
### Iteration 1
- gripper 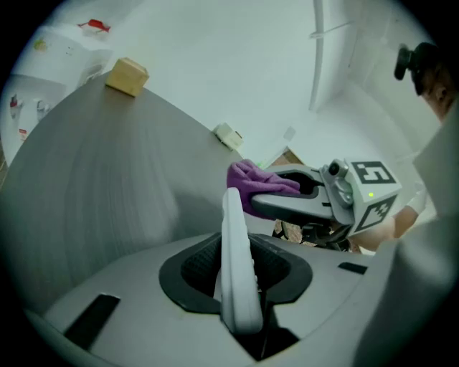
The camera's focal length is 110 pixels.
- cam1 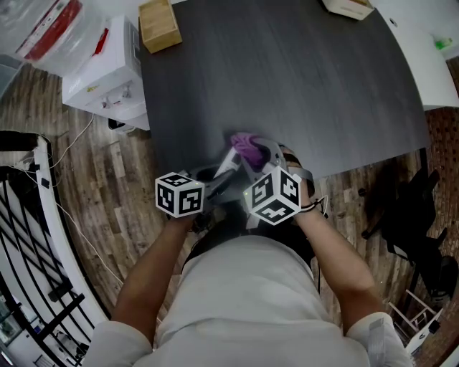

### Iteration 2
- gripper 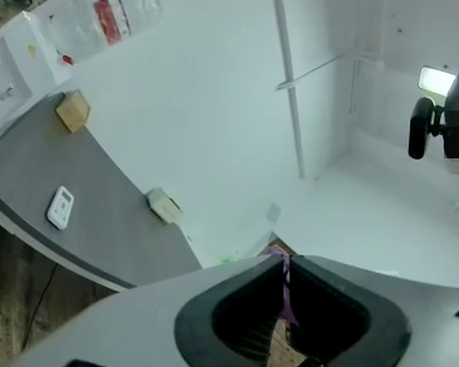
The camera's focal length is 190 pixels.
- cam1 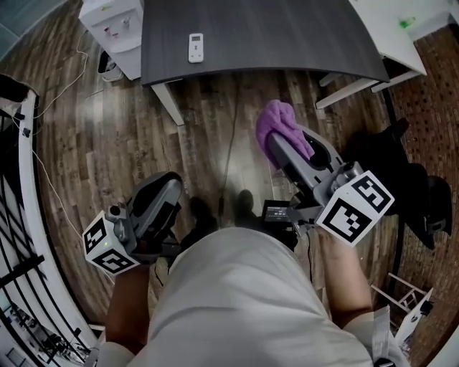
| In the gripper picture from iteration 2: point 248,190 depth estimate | 177.1 cm |
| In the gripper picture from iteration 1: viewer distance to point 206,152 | 39.4 cm |
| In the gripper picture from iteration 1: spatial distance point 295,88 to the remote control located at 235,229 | 142.3 cm |
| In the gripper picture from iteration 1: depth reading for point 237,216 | 10.8 cm |
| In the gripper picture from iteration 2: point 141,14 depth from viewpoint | 55.3 cm |
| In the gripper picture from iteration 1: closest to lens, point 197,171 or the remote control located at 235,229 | the remote control located at 235,229 |
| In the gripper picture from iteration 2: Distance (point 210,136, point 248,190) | 70.1 cm |
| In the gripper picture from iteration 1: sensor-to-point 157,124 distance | 24.1 cm |
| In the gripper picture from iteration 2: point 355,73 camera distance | 159.3 cm |
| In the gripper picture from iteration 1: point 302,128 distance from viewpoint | 158.4 cm |
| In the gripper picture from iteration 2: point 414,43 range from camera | 93.1 cm |
